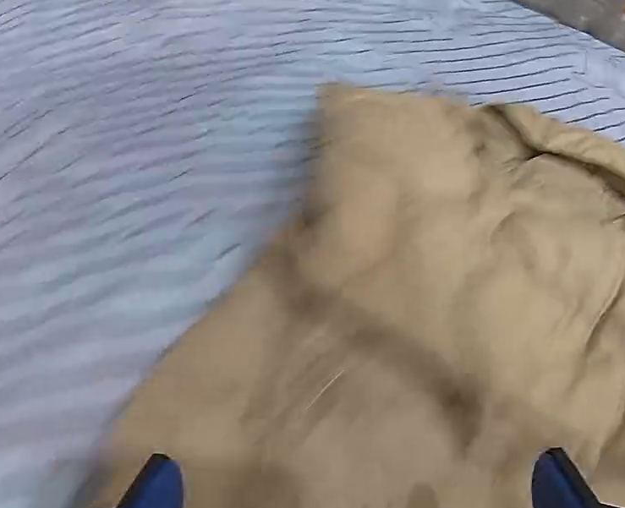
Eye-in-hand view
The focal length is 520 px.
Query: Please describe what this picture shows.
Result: A rumpled tan fabric item lies on a ridged, light grey-blue fabric surface, with two dark blue tips visible at the bottom edge of the slightly blurred image.
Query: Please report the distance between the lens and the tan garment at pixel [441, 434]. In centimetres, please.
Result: 18.8 centimetres.
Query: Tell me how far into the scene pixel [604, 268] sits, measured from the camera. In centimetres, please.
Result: 25.8 centimetres.
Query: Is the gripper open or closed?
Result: It is open.
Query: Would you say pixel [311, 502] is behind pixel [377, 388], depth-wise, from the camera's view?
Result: No.
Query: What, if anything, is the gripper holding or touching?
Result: The gripper does not appear to be holding anything, though whether its tips are touching the fabric beneath them is unclear.
